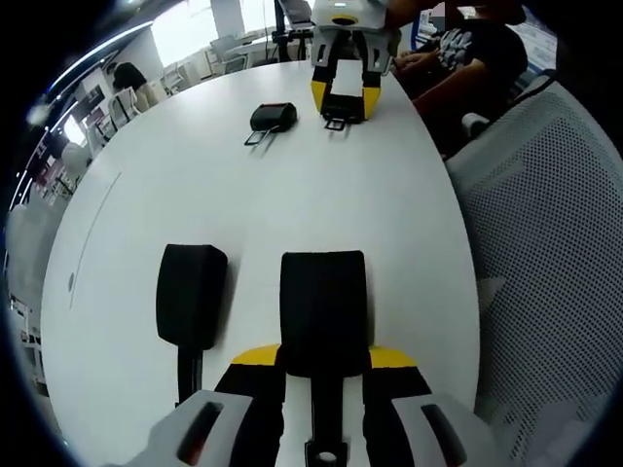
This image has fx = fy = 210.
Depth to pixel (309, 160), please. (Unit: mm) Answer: 193mm from the camera.
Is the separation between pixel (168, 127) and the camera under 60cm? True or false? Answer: True
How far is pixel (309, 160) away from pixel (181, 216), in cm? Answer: About 14.2cm apart.
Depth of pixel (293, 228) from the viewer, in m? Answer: Roughly 0.161m from the viewpoint.
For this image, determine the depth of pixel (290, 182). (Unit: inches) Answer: That's 7.1in.
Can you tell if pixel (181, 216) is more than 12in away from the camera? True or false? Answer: False
